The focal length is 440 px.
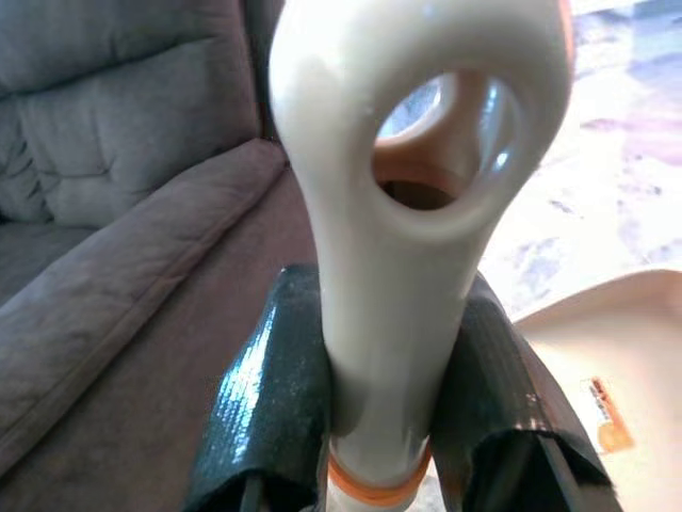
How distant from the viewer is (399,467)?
0.082 meters

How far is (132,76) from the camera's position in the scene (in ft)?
2.641

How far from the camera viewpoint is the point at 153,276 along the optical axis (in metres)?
0.585

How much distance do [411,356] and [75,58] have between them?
1003 mm

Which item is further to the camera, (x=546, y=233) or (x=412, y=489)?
(x=546, y=233)

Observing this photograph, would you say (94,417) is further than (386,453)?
Yes

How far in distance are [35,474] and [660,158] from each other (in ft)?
5.126

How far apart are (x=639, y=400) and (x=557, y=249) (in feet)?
2.728

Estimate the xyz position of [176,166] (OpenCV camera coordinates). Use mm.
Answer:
(-324, -166, 823)

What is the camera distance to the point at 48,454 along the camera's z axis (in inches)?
18.60

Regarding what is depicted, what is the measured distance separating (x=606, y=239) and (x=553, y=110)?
3.913 ft

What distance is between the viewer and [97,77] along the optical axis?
0.830m

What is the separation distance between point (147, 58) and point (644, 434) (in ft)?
2.962

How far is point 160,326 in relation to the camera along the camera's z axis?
59.3 centimetres

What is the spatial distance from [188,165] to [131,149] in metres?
0.120

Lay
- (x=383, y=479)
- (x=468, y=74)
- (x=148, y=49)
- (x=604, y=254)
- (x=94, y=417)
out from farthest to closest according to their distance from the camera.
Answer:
1. (x=604, y=254)
2. (x=148, y=49)
3. (x=94, y=417)
4. (x=383, y=479)
5. (x=468, y=74)

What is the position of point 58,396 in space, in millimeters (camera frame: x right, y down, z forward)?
(-315, 155, 471)

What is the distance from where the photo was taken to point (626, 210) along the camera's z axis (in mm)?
1139

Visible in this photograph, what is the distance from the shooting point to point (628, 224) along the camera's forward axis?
3.607 feet

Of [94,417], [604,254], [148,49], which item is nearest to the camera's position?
[94,417]

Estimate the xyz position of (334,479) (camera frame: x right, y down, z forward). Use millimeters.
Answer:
(-2, 43, 82)

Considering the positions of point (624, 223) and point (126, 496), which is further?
point (624, 223)

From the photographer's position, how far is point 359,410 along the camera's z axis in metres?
0.070
